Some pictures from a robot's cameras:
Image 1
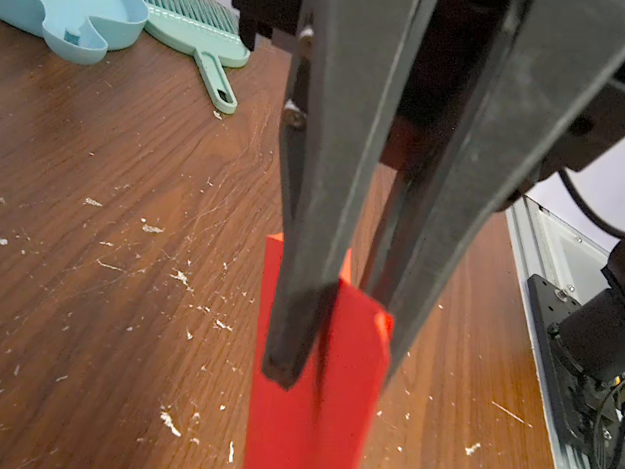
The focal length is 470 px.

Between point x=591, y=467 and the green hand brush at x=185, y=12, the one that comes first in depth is point x=591, y=467.
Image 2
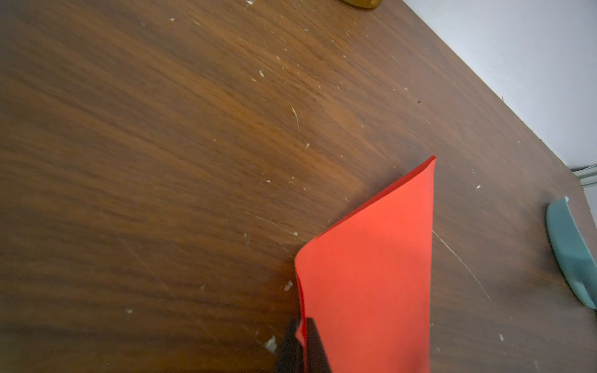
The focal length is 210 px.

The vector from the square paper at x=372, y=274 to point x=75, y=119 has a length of 6.0 inches.
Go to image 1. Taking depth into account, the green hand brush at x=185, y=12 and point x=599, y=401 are 19.9 inches apart.
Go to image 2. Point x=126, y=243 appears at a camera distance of 3.1 inches.
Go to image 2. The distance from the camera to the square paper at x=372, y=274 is 4.9 inches.
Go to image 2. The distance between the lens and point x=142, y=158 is 3.4 inches.
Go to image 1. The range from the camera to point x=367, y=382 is 2.5 inches.
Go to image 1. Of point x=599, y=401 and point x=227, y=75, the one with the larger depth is point x=227, y=75.
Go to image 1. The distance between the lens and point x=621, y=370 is 15.6 inches.
